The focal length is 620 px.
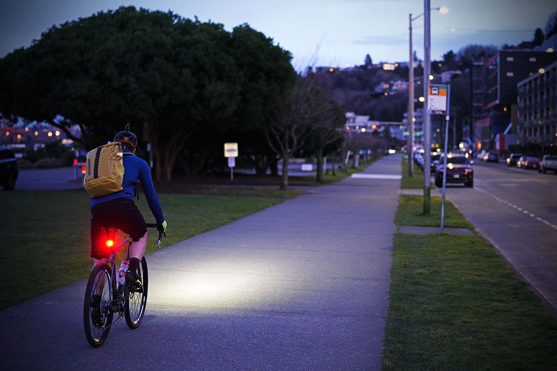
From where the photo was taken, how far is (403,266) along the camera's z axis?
962 cm

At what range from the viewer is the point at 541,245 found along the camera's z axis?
484 inches

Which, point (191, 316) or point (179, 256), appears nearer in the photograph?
point (191, 316)

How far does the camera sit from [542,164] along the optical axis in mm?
52969

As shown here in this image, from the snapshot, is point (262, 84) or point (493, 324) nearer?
point (493, 324)

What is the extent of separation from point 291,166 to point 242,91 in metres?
41.1

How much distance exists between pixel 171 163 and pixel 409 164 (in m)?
20.6

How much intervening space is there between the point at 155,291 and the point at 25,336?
86.1 inches

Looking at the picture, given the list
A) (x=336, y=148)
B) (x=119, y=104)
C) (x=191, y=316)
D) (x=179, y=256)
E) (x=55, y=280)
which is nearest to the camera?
(x=191, y=316)

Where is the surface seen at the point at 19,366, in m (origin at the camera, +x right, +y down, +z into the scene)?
(-2.09, 1.46, 4.98)

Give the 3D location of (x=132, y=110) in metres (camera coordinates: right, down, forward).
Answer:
(-5.60, -2.88, 23.73)

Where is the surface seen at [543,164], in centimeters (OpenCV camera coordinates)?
(2257, -176, 5269)

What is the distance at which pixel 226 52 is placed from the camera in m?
26.9

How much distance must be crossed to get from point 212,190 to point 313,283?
778 inches

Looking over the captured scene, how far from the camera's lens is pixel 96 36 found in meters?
25.2

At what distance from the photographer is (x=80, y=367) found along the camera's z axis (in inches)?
196

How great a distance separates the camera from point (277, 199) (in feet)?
78.5

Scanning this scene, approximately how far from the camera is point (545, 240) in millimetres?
12930

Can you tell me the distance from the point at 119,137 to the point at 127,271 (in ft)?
4.05

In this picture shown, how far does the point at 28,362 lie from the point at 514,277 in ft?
21.3

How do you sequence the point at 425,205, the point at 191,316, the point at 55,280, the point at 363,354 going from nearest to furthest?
the point at 363,354 → the point at 191,316 → the point at 55,280 → the point at 425,205

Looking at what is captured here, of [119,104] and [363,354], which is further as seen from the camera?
[119,104]

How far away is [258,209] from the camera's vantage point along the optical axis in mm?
19484
